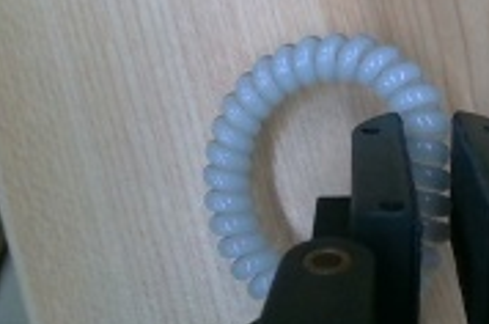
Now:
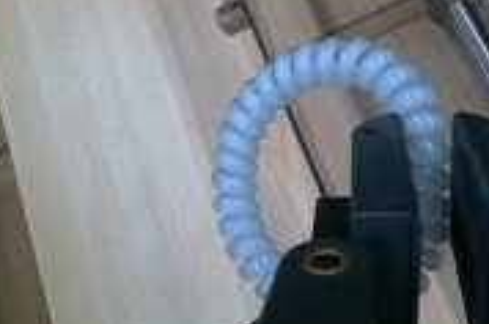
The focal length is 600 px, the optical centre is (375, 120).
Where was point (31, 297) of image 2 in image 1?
out of view
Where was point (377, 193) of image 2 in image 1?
on the gripper
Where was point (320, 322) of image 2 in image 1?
on the gripper
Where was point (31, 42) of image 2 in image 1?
out of view
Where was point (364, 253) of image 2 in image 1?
on the gripper
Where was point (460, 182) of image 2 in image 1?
on the gripper
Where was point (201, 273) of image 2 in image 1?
out of view
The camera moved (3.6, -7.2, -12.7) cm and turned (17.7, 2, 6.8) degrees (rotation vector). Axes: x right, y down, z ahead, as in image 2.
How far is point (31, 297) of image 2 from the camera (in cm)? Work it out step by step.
Match in image 1: out of view, so can't triangulate
Estimated depth ≈ 29.1 cm
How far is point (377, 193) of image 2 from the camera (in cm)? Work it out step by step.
Match in image 1: it moves with the camera, so can't triangulate
Estimated depth ≈ 7.8 cm
